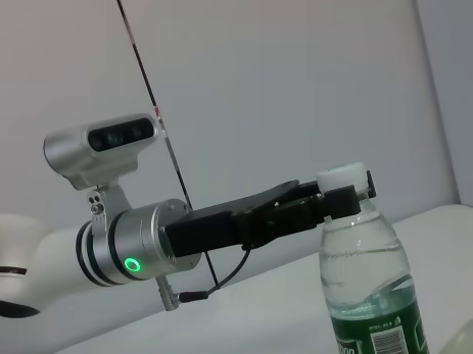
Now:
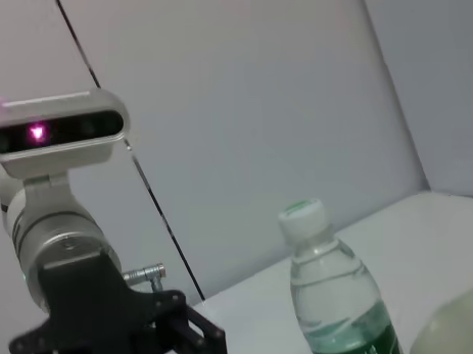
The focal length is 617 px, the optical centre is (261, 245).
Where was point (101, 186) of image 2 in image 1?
hidden
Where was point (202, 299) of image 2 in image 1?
[217, 288]
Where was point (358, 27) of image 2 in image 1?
[407, 30]
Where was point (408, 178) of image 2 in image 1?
[440, 189]
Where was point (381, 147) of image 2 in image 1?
[416, 155]
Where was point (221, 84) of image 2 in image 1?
[262, 73]
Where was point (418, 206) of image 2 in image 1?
[447, 219]
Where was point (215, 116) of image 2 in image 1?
[252, 105]
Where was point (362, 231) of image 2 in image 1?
hidden
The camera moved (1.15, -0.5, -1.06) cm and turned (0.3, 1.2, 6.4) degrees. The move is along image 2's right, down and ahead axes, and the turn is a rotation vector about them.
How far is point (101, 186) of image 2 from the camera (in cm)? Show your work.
Same point in image 1: hidden, so can't triangulate
Depth by eye ≈ 77.7 cm
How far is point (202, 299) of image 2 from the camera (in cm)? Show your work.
Same point in image 1: (217, 288)
Lens distortion: small
Corrected for the turn = (217, 288) rotated by (-0.3, -1.2, -6.4) degrees = (209, 297)
Parallax in x = 209 − 202 = 7 px, too small to triangulate
Depth by eye ≈ 85.8 cm
